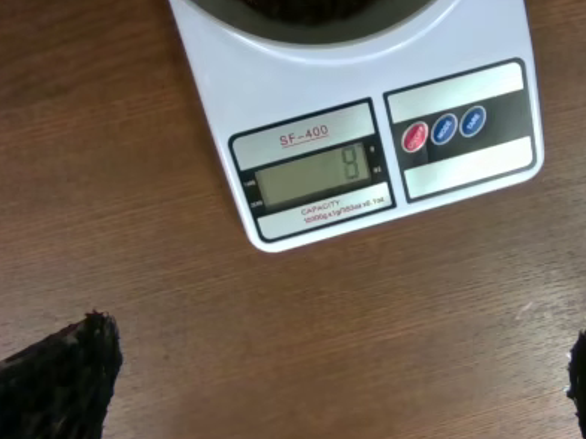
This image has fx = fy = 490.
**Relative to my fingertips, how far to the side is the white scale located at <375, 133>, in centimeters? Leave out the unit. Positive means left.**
-1.0

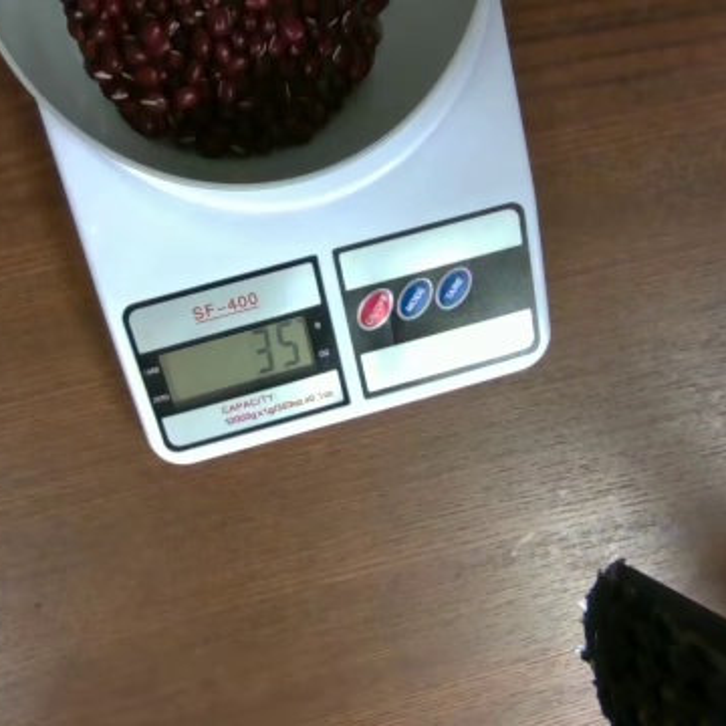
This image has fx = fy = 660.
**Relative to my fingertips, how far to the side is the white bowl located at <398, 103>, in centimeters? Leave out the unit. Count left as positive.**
-2.7

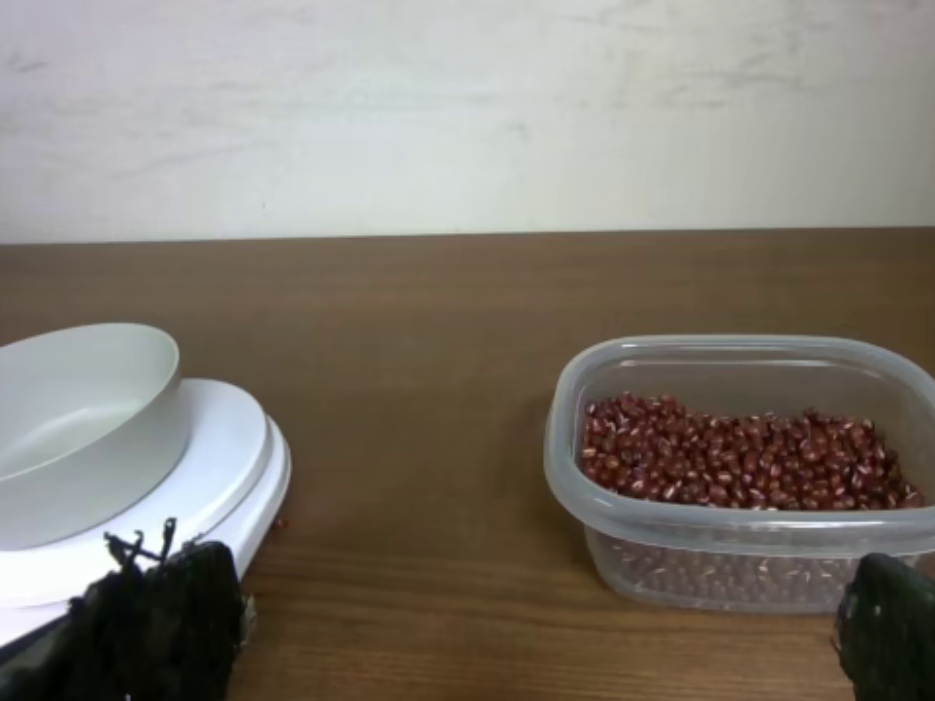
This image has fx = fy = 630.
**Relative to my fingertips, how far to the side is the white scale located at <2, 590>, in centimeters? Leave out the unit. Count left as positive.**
21.7

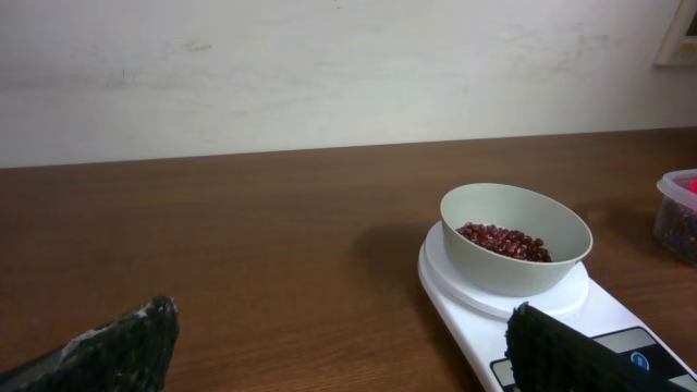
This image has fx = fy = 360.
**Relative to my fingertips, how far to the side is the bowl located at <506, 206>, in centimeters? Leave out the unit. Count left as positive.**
-15.6

